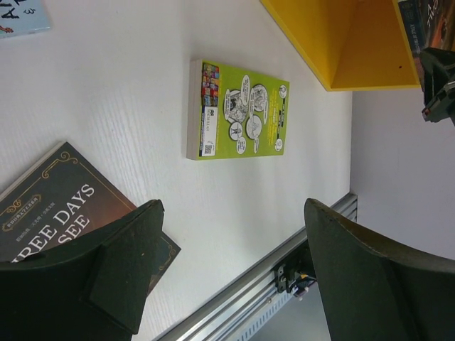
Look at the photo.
Turn this photo upside down. Is the dark paperback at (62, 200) then to the left or right of the gripper?
Right.
If you cut the photo vertically between the green book at (237, 120) and the dark paperback, would the dark paperback be on the left-hand piece?
Yes.
To stop the blue book at (23, 17) from being pushed sideways into the green book at (237, 120), which side of the blue book at (23, 17) should a stopper go on, left or right, as the camera sees it?
Right.
If the dark paperback and the green book at (237, 120) were slid sideways until both sat on one line of sight from the camera, which would block the view of the other, the green book at (237, 120) or the dark paperback?
The dark paperback.
If someone wrongly assumed the blue book at (23, 17) and the green book at (237, 120) were equally far from the camera, would they underestimate or overestimate how big the blue book at (23, 17) is compared with the green book at (237, 120)?
Overestimate.
